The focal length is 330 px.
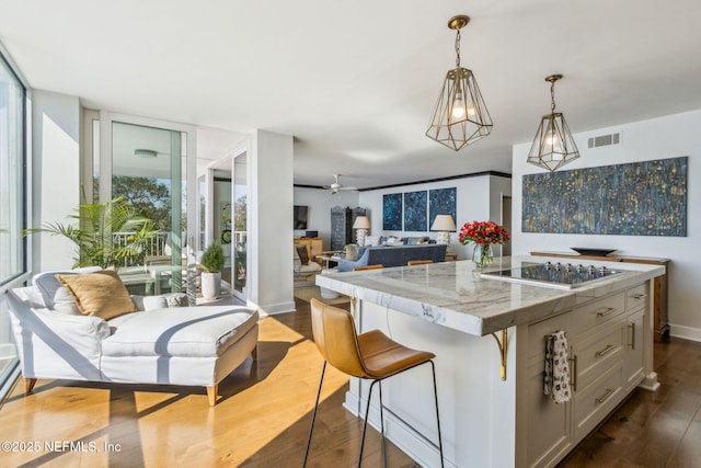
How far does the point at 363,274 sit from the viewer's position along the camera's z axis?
214 cm

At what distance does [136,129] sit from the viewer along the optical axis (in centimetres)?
385

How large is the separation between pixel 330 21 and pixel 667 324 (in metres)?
4.69

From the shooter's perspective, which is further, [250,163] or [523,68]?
[250,163]

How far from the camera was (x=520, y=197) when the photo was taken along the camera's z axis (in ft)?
16.6

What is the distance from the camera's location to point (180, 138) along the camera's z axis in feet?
13.5

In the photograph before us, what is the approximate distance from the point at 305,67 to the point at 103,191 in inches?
104

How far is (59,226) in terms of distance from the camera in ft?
10.2

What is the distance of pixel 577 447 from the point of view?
5.91 feet

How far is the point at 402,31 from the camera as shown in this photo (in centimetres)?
216

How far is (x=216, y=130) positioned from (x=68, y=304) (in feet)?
9.01

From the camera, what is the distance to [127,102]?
11.2 ft

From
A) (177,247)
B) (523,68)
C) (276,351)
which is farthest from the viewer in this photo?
(177,247)

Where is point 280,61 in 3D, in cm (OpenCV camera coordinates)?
(-54, -133, 258)

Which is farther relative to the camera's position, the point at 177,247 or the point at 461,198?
the point at 461,198

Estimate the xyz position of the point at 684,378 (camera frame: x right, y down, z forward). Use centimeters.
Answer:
(265, 115, 265)

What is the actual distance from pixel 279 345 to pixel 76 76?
2978 millimetres

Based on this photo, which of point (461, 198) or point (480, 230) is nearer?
point (480, 230)

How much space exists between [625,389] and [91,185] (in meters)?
5.04

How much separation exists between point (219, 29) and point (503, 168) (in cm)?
639

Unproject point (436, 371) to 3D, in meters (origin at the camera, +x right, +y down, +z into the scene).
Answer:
(0.44, 0.69, 1.69)

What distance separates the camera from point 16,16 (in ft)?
6.74

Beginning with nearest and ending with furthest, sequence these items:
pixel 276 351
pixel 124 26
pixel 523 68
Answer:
pixel 124 26 < pixel 523 68 < pixel 276 351
